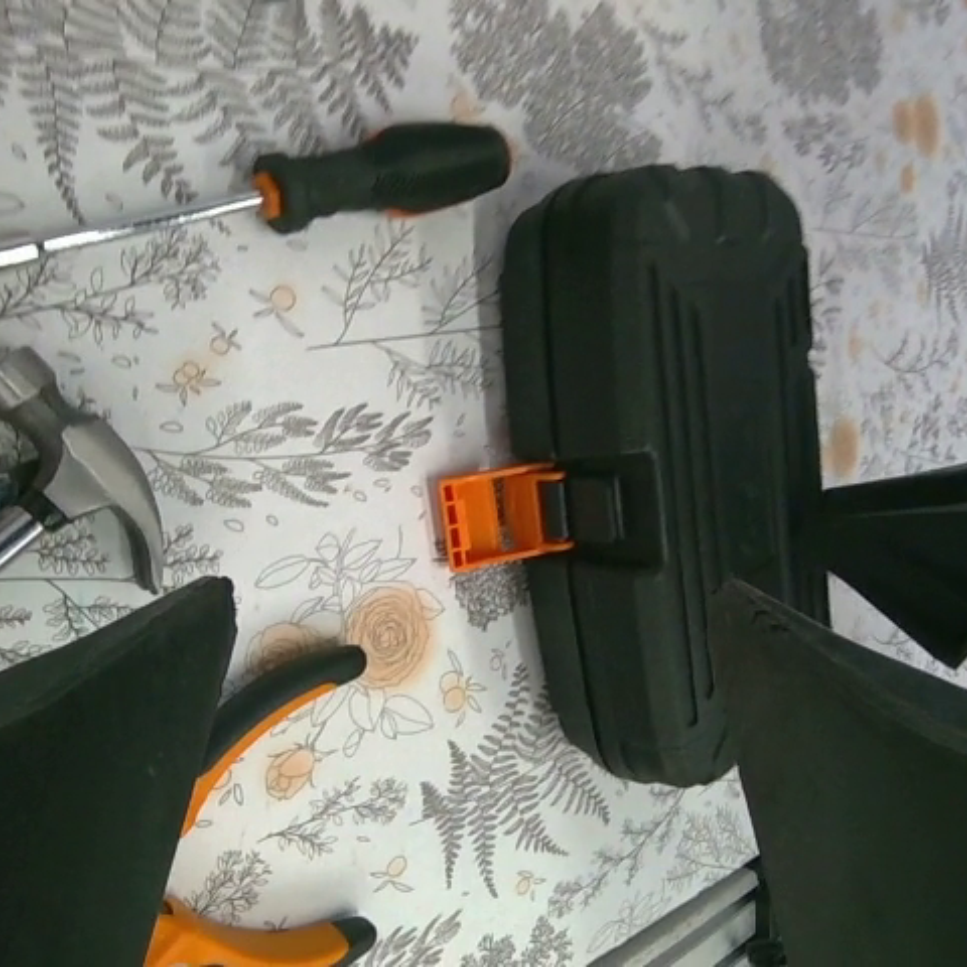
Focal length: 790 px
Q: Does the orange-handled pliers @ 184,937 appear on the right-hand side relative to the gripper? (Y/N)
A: N
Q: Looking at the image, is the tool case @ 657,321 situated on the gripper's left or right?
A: I'd say right.
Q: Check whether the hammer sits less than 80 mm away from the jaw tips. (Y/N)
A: N
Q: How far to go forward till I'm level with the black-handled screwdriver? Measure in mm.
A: Approximately 166 mm.
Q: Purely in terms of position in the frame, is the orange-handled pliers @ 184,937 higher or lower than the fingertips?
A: In the frame, the orange-handled pliers @ 184,937 appears lower than the fingertips.
